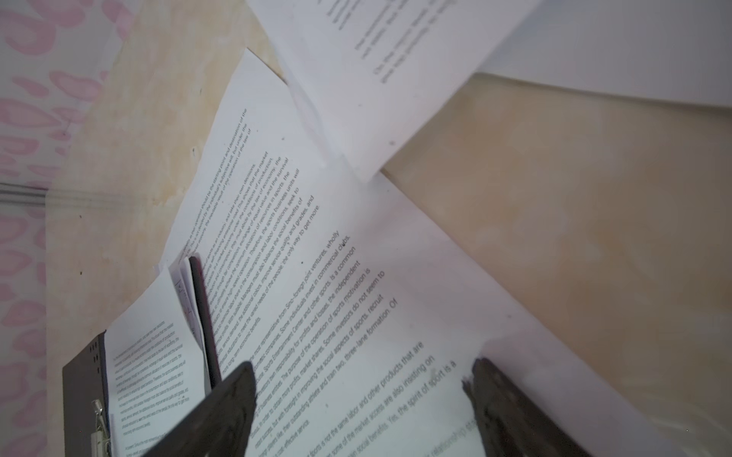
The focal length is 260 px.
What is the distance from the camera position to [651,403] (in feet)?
0.23

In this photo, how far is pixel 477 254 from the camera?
95 mm

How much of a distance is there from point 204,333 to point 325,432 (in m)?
0.12

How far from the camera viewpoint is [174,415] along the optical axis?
7.89 inches

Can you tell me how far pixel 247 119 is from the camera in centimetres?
17.0

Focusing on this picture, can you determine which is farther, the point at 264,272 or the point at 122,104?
the point at 122,104

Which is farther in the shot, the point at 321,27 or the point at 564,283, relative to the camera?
the point at 321,27

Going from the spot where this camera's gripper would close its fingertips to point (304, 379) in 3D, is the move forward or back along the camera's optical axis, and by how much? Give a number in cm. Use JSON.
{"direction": "forward", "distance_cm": 4.2}

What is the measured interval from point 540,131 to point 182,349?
258 millimetres

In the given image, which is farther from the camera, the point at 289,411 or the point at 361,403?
the point at 289,411

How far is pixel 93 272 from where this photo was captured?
0.34 m

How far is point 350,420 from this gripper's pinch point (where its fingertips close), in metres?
0.04

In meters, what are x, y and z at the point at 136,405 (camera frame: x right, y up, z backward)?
(-0.212, -0.153, -0.237)

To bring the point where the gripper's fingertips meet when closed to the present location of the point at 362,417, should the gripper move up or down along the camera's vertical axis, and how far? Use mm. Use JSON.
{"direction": "down", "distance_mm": 30}

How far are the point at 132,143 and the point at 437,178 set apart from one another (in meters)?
0.34

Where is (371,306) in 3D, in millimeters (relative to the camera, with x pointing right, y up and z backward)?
(3, -33, -117)

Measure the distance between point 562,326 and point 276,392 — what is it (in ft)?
0.47

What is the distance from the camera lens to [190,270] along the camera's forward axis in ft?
0.66

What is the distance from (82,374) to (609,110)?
1.806 ft

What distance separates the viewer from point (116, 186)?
30.1 cm

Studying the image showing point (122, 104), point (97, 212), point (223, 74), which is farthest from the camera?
point (97, 212)

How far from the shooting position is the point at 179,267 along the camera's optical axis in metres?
0.21

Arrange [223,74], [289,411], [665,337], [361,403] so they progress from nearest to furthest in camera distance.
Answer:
[665,337] < [361,403] < [289,411] < [223,74]

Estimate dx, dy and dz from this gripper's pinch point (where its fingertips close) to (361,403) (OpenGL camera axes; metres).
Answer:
(0.000, -0.025, -0.024)

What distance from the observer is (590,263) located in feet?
0.26

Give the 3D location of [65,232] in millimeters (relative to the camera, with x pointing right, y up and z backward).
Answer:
(-491, -4, -419)

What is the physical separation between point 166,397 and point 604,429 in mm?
277
